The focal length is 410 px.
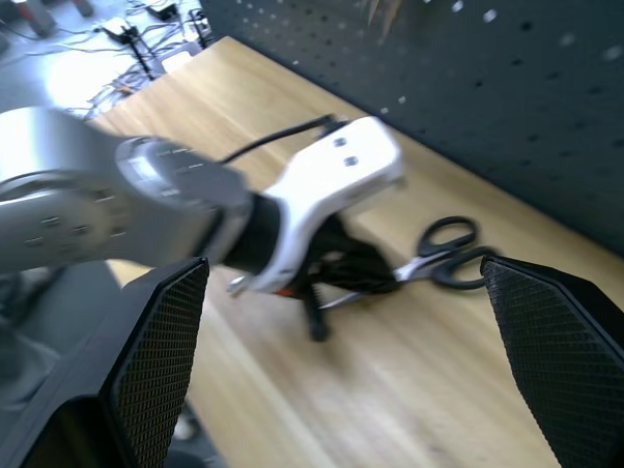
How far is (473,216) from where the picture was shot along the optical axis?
1.081ft

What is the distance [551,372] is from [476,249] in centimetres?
24.5

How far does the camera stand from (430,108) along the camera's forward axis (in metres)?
0.338

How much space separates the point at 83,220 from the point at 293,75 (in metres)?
0.369

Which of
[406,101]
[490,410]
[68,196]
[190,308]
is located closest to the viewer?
[190,308]

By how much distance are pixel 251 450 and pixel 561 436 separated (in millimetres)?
230

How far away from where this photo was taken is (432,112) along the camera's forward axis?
339 mm

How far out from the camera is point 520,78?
0.255 meters

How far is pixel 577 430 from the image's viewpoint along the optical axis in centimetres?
7.1

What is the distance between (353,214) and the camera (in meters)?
0.227

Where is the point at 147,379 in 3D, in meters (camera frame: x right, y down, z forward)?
(-0.028, 0.025, 0.068)

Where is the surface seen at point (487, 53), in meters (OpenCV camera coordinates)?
(0.113, -0.116, 0.262)

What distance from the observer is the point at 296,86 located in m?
0.465

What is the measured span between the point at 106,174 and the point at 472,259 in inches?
10.04

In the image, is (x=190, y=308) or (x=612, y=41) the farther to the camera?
(x=612, y=41)

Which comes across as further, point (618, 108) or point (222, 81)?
point (222, 81)

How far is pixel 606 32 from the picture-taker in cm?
20.4

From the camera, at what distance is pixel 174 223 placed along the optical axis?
18.6cm

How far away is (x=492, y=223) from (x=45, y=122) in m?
0.301

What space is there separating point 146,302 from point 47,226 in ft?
0.373

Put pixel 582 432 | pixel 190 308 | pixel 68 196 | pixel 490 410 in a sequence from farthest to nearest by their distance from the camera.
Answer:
pixel 490 410, pixel 68 196, pixel 190 308, pixel 582 432

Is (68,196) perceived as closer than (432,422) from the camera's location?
Yes

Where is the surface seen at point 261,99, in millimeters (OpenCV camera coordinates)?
(-57, -153, 464)
